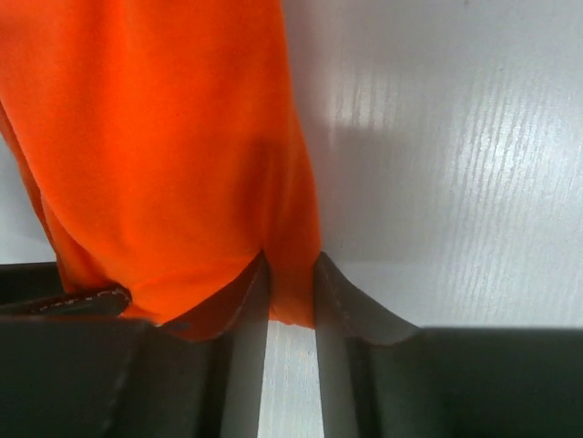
Q: What distance separates the cloth located at column 290, row 292 from the camera in cm? Number only.
A: 15.2
Q: depth of the point at column 232, row 420
Measure in cm. Number only.
A: 7.2
Q: Check which of the point at column 5, row 251 and the point at column 318, row 224 is farther from the camera.
A: point at column 5, row 251
Q: From the camera's viewpoint, is the point at column 269, row 416 closer in than the point at column 314, row 276?
A: no
Q: Estimate the camera's range to the point at column 313, row 404. Measure in cm. Number only.
A: 18.8
Q: Depth reading at the point at column 285, row 272 in cm? Number only.
A: 14.9
